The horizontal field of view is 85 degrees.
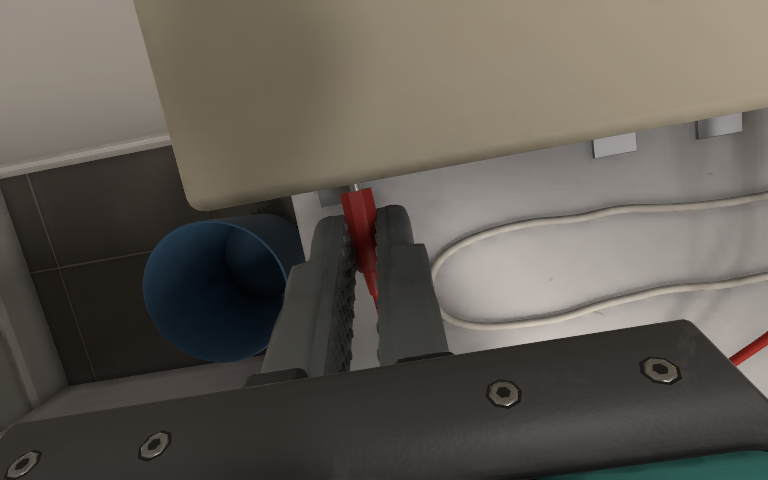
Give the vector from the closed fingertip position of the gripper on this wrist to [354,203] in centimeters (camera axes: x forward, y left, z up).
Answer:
(-1.0, 0.3, 1.0)

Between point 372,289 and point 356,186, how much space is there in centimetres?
3.7

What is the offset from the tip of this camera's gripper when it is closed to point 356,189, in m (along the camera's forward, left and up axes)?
(-0.007, 0.003, 0.016)

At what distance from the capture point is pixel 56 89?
17.52 inches

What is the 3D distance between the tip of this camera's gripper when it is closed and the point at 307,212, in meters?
0.048

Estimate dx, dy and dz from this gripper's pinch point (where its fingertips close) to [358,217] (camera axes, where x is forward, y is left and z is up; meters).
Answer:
(-0.009, 0.002, 0.006)

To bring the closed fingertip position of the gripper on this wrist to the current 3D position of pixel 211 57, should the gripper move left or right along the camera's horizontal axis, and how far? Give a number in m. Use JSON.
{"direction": "left", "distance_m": 0.023}

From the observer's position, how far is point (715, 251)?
0.614 ft

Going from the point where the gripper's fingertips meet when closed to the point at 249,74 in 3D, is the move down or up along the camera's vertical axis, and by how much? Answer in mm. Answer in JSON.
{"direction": "up", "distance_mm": 27}

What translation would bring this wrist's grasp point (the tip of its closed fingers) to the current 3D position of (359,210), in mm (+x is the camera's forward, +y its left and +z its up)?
(-9, 2, 8)

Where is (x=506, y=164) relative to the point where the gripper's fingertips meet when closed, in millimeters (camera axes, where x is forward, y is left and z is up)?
(31, -60, 31)

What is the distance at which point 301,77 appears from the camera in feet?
0.238

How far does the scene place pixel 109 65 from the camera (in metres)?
0.403

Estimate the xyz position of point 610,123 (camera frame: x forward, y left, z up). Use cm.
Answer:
(7.2, -3.9, 2.0)

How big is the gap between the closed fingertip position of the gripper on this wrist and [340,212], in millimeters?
41

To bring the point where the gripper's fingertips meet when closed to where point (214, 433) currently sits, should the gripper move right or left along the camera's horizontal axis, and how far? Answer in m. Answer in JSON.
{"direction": "left", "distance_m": 0.018}

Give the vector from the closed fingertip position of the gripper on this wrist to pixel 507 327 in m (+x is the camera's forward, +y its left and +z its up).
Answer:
(0.041, -0.063, -0.042)

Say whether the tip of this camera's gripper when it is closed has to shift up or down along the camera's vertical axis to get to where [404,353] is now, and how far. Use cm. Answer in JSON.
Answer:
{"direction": "down", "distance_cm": 2.5}
